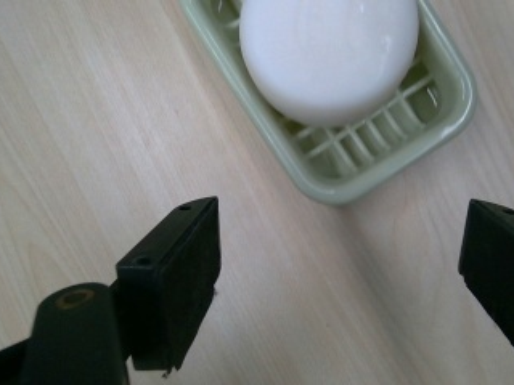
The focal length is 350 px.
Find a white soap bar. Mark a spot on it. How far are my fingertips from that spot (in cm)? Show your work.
Where the fingertips would meet: at (333, 219), depth ≈ 11.2 cm
White soap bar: at (328, 48), depth ≈ 11.8 cm
Forward = object depth − fingertip depth = 11.8 − 11.2 = 0.6 cm
Right of the fingertips ≈ -0.1 cm
Down from the fingertips ≈ -5.7 cm
Distance = √(forward² + right² + down²) = √(0.6² + (-0.1)² + (-5.7)²) = 5.7 cm
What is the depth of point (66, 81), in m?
0.176
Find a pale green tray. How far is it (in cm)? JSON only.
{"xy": [338, 159], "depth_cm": 15.7}
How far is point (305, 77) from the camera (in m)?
0.119
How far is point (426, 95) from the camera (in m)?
0.152
